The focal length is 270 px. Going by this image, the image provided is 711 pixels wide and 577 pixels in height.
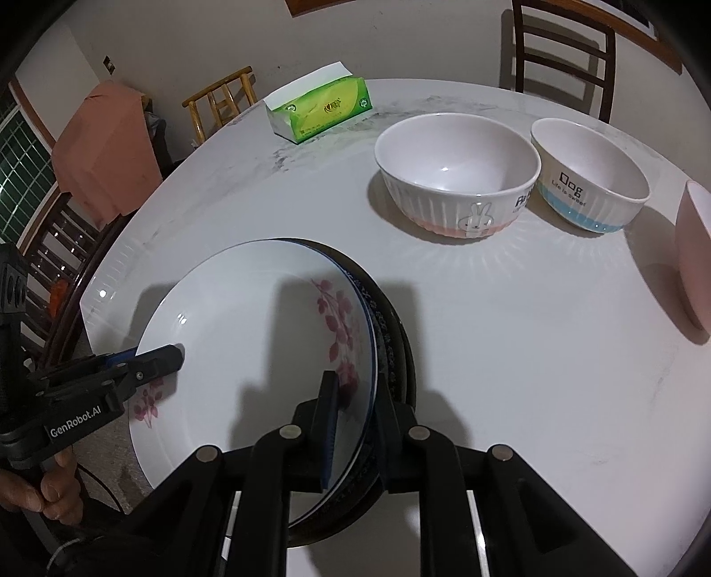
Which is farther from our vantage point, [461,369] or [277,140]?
[277,140]

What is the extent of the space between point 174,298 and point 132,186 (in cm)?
211.0

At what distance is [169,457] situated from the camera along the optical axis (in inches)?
4.92

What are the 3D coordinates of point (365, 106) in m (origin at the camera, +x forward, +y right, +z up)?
(0.324, 0.022, 0.298)

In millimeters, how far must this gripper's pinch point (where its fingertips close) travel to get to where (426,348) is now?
53

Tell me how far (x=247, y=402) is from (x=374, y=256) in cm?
13.2

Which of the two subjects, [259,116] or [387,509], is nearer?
[387,509]

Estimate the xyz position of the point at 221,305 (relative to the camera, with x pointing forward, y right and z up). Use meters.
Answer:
(0.173, -0.089, 0.001)

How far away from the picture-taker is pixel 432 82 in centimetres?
36.3

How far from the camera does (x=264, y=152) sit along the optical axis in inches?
13.53

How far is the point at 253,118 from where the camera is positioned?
0.47 meters

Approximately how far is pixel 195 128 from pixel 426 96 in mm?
1275

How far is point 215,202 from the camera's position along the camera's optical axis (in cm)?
30.9

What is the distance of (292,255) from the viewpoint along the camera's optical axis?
154 mm

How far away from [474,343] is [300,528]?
0.445 ft

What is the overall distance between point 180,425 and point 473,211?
22.5 cm

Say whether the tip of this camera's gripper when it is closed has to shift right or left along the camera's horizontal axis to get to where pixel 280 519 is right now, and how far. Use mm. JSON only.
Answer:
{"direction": "left", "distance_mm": 16}

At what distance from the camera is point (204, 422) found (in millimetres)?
146

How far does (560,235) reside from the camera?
165 mm

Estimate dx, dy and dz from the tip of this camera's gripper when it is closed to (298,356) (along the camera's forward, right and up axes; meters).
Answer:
(0.021, -0.030, 0.009)

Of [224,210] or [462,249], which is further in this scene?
[224,210]

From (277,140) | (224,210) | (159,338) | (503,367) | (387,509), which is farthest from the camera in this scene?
(277,140)

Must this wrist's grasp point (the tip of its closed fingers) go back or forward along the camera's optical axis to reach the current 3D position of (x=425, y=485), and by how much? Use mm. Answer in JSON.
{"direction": "back", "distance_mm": 74}

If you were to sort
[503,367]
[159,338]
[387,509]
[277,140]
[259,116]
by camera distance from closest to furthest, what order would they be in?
1. [387,509]
2. [503,367]
3. [159,338]
4. [277,140]
5. [259,116]

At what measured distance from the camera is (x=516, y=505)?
0.04 metres

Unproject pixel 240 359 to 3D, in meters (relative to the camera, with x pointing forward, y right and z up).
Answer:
(0.161, -0.070, -0.033)

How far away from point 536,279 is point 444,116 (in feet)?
0.48
